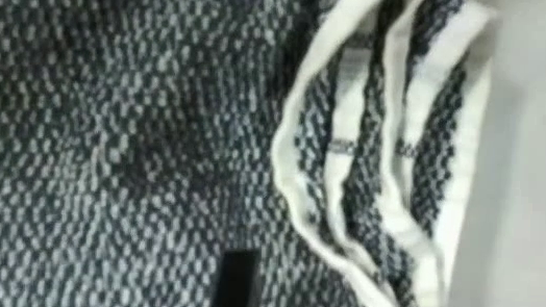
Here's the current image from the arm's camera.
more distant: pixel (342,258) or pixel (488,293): Pixel (488,293).
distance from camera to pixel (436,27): 18.9 cm.
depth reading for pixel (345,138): 19.2 cm.
